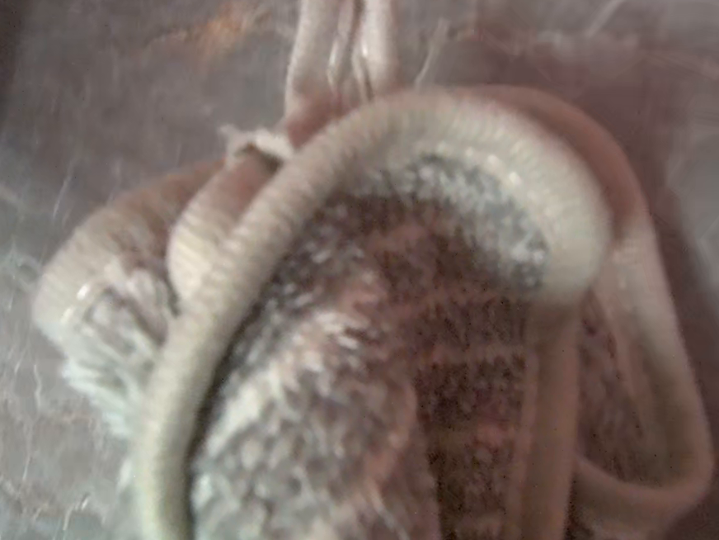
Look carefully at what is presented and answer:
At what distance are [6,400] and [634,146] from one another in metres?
0.18

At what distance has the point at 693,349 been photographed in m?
0.10

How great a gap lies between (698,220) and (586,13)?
0.04m

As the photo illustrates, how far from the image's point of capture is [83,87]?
0.17 m

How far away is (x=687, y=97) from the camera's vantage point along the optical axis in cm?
10.1

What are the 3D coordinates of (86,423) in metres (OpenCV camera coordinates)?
(-0.076, 0.040, 0.154)

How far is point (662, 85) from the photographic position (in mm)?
103

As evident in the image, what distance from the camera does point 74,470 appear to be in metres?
0.15

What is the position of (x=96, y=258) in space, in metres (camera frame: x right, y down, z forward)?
(-0.031, -0.001, 0.065)

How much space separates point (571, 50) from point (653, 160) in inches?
1.05

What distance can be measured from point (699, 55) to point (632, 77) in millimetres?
11

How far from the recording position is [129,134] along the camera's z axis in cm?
16.3

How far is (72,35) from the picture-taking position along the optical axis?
18.1 centimetres

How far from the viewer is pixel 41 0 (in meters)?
0.19

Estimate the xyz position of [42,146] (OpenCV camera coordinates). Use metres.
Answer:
(-0.102, -0.037, 0.180)

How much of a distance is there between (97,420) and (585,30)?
0.15 meters

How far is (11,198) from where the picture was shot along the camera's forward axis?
0.602 feet
